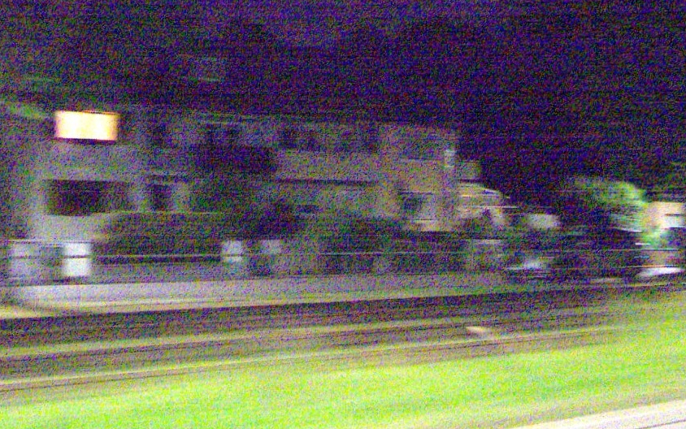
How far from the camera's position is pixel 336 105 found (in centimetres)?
3476

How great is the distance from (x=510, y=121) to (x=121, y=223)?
1564 inches

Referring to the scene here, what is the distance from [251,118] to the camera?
34.0 metres

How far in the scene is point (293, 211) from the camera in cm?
3160

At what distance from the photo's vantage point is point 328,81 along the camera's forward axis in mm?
36265

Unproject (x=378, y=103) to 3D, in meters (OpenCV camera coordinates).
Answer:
(1.50, -4.78, 36.00)

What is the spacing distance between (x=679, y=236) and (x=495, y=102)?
3775 centimetres

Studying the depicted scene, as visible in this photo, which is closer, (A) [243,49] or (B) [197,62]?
(B) [197,62]

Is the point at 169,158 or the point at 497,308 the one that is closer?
the point at 497,308

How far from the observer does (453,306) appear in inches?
557

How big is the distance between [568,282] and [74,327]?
38.7 feet

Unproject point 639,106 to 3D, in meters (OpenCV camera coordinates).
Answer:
(8.29, -2.95, 23.49)

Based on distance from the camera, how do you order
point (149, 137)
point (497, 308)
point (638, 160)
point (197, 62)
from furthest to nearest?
point (197, 62) > point (149, 137) > point (638, 160) > point (497, 308)

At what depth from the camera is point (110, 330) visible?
10.6 m

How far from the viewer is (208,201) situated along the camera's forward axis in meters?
28.6

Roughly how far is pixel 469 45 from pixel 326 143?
3245cm

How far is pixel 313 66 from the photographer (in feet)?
123

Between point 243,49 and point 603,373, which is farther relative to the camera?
point 243,49

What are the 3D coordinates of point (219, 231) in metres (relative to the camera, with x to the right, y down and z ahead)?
(-3.66, 0.47, 23.28)

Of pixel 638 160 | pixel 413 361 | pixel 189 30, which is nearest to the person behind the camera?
pixel 413 361

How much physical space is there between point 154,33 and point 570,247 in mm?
12776

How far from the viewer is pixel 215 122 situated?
33.2 meters

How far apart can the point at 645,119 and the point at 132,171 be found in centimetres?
1810
